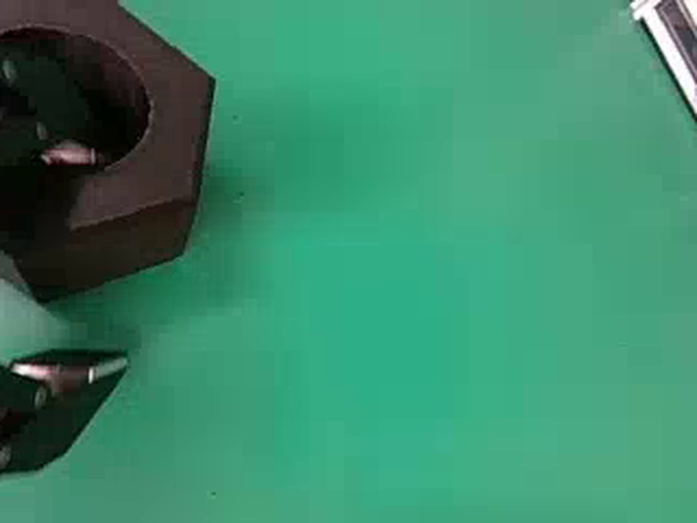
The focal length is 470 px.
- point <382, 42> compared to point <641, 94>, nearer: point <382, 42>
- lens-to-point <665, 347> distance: 30.5 centimeters
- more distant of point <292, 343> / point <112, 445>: point <292, 343>
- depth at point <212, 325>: 22.5 centimeters
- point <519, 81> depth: 32.8 centimeters
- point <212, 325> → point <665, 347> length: 27.9 centimeters
